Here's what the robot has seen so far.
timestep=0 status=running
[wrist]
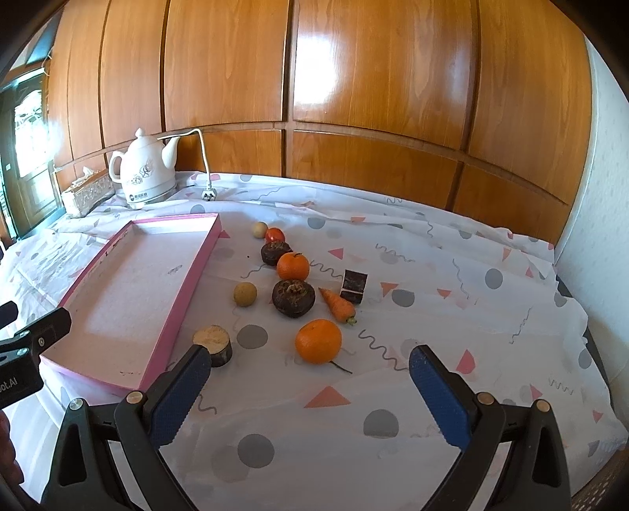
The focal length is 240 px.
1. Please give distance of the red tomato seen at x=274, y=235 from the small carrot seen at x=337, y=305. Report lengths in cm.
About 15.0 centimeters
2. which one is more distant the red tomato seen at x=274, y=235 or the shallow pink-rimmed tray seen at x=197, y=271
The red tomato
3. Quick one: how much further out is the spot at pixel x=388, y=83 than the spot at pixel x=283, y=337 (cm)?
About 11.3 centimeters
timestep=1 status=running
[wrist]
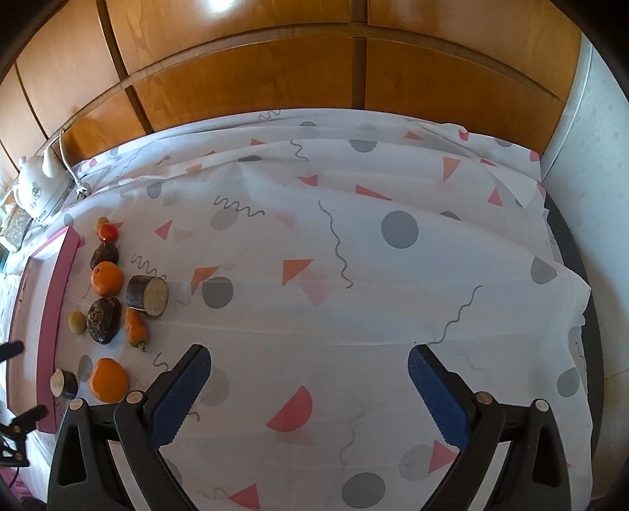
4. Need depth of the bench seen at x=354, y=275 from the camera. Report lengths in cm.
About 19.2 centimeters
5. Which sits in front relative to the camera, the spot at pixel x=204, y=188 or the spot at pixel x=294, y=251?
The spot at pixel x=294, y=251
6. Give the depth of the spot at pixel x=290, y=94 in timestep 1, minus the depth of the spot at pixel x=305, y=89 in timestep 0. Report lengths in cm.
-10.7 centimeters
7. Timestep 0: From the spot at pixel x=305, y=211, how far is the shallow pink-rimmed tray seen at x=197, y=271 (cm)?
About 21.8 centimeters
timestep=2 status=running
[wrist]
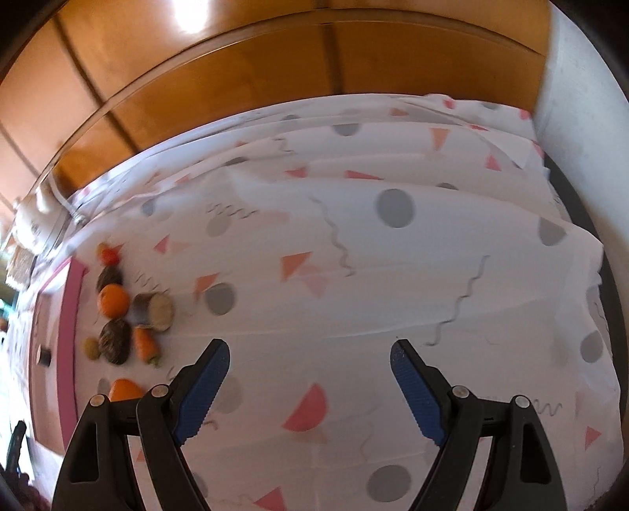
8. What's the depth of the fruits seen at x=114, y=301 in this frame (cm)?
About 19.1 centimeters
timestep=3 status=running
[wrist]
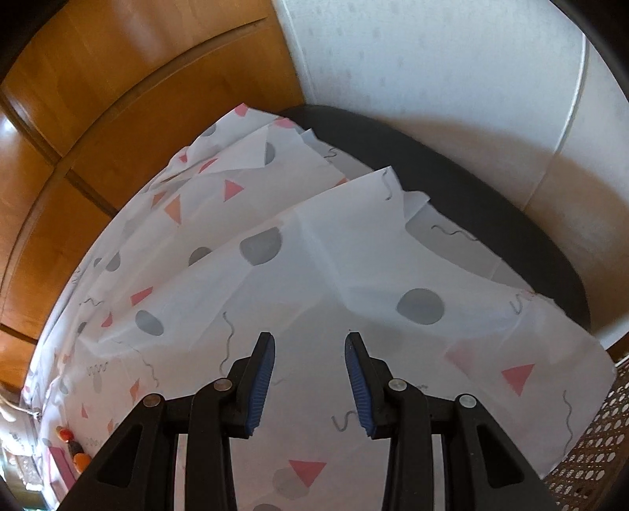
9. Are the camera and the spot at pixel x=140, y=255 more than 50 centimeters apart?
No
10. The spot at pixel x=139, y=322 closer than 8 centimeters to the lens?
No
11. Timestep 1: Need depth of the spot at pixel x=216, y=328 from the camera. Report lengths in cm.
About 18.1 centimeters
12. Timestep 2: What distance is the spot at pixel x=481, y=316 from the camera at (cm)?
About 14.5 centimeters
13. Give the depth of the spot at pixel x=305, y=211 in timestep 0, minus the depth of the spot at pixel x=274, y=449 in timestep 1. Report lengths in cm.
27.6 centimeters
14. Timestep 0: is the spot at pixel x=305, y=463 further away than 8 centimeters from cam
Yes
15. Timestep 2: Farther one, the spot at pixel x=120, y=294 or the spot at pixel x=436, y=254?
The spot at pixel x=120, y=294
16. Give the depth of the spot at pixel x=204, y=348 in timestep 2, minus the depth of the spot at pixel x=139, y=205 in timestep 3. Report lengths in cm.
-11.2 centimeters
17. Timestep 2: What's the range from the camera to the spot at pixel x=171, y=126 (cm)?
About 30.7 centimeters
